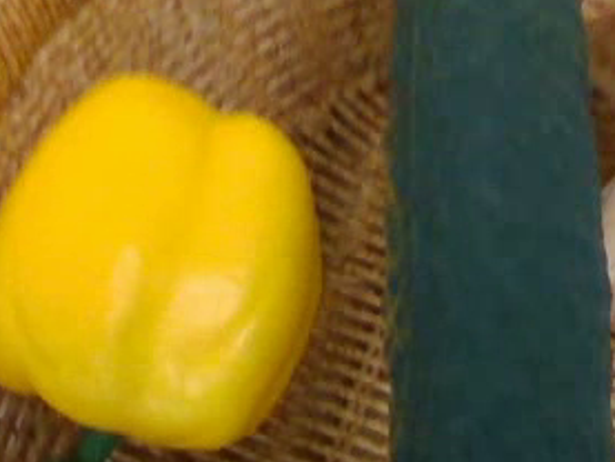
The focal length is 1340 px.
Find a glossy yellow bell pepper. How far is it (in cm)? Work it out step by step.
Pixel: (149, 269)
Edges: (91, 427), (218, 112)
Size in the image = √((218 - 91)² + (427 - 112)²) = 340 px
True size ≈ 7.5 cm
Distance = focal length × true size / size in the image = 1340 × 7.5 / 340 = 29.6 cm
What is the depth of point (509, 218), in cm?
19.9
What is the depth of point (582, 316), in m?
0.196
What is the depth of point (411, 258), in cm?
20.5
